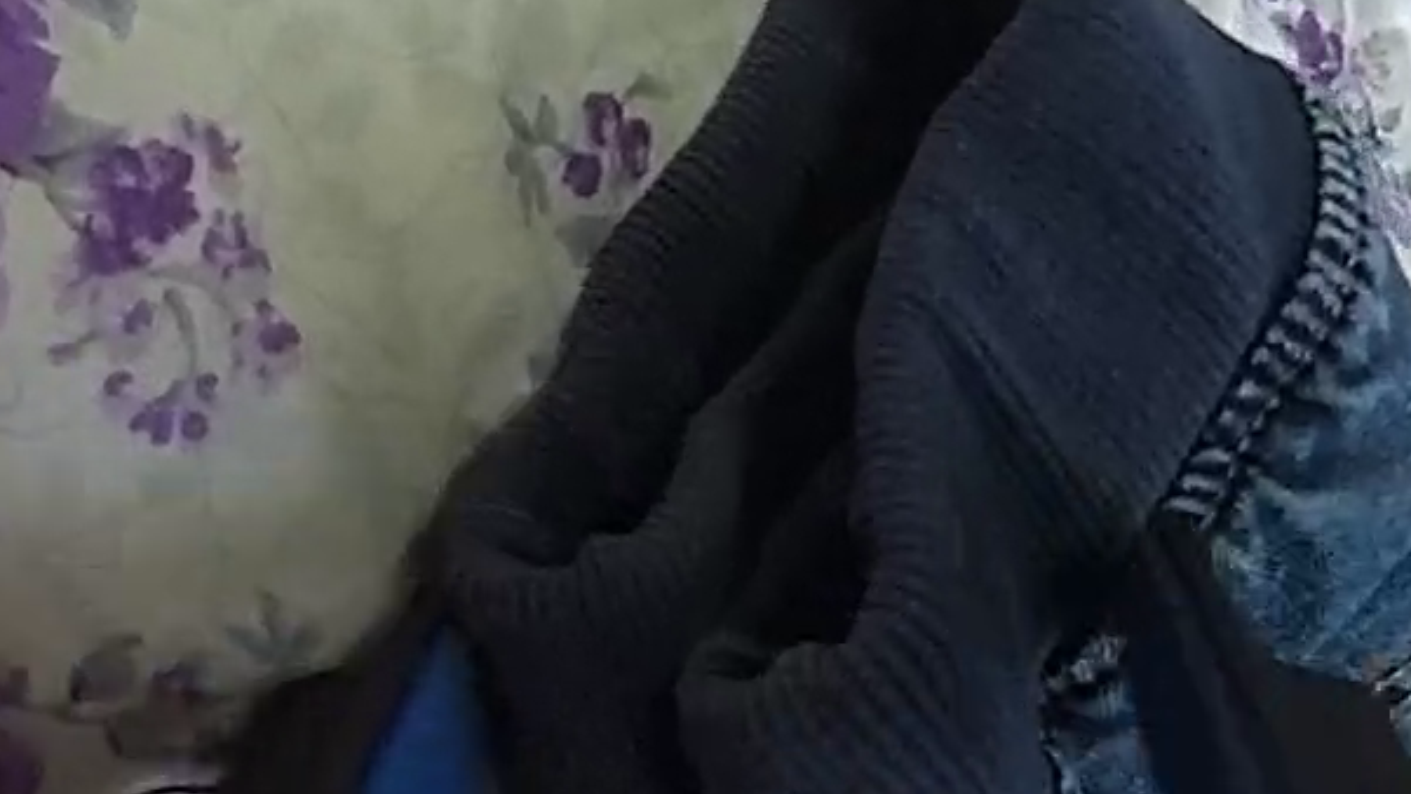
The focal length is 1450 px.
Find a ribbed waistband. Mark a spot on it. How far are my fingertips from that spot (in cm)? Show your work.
Where the fingertips would meet: at (813, 576), depth ≈ 13.1 cm
Ribbed waistband: at (980, 158), depth ≈ 11.9 cm
Forward = object depth − fingertip depth = 11.9 − 13.1 = -1.2 cm
Right of the fingertips ≈ 1.4 cm
Down from the fingertips ≈ -3.8 cm
Straight-line distance = √(forward² + right² + down²) = √((-1.2)² + 1.4² + (-3.8)²) = 4.2 cm
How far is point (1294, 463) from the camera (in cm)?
13.1
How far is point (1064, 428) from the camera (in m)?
0.116
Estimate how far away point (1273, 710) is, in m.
0.088
